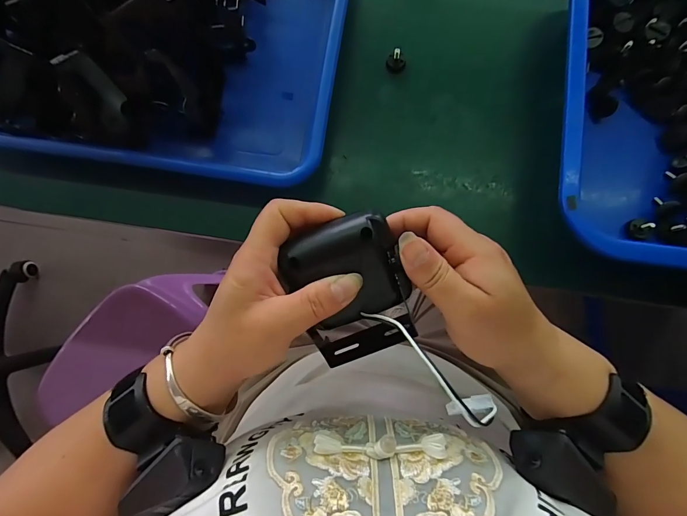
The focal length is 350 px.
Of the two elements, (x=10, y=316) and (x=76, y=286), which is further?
(x=76, y=286)

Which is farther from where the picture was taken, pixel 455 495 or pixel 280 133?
pixel 280 133

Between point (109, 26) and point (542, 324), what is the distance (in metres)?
0.326

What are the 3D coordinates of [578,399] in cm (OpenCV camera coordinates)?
(13.7, 8.3, 20.7)

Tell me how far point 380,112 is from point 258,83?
4.33 inches

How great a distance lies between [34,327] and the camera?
1.081 meters

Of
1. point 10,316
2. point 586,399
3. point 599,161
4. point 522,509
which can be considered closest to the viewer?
point 522,509

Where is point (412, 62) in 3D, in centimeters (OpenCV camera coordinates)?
(6.1, -17.0, 31.0)

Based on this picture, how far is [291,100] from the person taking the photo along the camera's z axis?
1.005 ft

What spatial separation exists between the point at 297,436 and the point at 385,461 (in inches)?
2.20

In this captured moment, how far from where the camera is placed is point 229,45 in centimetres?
29.1

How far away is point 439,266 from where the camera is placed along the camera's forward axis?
0.197m

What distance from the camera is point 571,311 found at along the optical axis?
88.5 centimetres

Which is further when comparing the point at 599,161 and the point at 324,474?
the point at 599,161

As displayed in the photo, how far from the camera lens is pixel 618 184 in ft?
0.933

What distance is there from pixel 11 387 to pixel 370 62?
131.5cm

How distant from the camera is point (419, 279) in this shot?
0.199 meters

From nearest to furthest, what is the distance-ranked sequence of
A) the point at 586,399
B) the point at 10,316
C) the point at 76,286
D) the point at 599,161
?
the point at 586,399 < the point at 599,161 < the point at 10,316 < the point at 76,286

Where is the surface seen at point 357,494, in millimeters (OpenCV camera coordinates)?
(7, 124, 187)

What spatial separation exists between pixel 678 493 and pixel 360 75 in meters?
0.370

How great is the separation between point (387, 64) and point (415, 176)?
0.105m

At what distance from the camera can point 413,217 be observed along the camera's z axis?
0.716 feet

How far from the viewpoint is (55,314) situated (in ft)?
3.718
